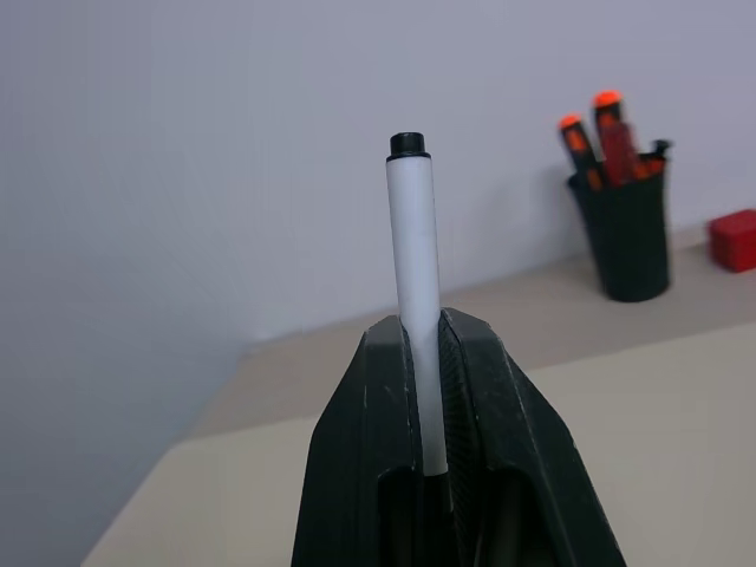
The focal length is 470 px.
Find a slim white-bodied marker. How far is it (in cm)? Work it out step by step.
Location: (414, 272)
Opposite edges: (408, 154), (429, 475)
Span in pixels = √((429 − 408)² + (475 − 154)²) = 322 px
Physical span ≈ 6.5 cm
Depth = focal length × physical span ÷ span in pixels = 470 × 6.5 ÷ 322 = 9.5 cm
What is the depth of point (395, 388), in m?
0.07
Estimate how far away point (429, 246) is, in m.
0.10
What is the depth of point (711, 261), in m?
0.45
